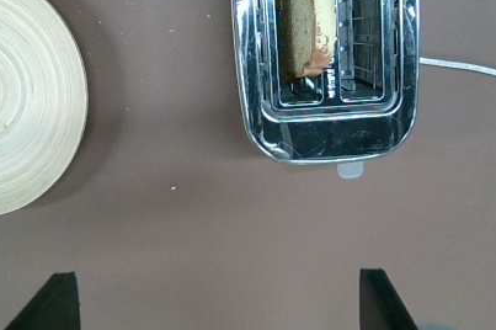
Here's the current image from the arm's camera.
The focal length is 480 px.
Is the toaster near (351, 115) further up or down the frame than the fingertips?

Up.

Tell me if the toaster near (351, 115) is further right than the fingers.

Yep.

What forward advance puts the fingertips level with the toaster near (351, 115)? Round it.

24 cm.

